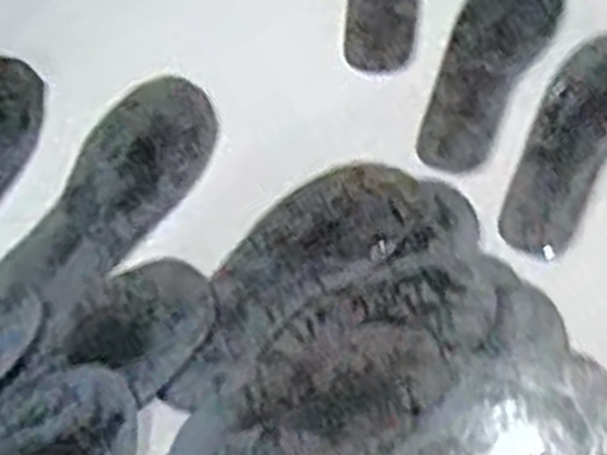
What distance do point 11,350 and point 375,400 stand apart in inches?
10.32

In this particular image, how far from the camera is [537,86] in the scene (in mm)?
836

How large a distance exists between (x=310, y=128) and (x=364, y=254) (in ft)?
0.418

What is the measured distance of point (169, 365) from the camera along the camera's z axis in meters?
0.728

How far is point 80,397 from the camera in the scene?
72.3 cm

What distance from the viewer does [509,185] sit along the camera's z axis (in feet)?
2.611

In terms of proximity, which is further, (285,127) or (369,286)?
(285,127)

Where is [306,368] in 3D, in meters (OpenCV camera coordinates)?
(0.003, 0.099, 0.715)

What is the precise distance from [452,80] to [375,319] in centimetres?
24.2

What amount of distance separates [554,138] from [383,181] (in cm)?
14.8

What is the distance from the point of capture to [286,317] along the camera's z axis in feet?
2.428

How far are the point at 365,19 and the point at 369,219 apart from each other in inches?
8.47

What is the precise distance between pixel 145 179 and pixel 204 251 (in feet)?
0.278

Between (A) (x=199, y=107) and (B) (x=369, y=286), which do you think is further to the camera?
(A) (x=199, y=107)

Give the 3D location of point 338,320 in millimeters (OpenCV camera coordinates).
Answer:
(27, 68, 735)

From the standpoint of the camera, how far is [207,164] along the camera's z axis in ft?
2.690

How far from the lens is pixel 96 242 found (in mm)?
793

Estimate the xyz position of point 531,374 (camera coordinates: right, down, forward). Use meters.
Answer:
(0.162, 0.104, 0.696)

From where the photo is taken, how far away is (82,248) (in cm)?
79.1

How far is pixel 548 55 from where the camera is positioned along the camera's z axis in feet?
2.784
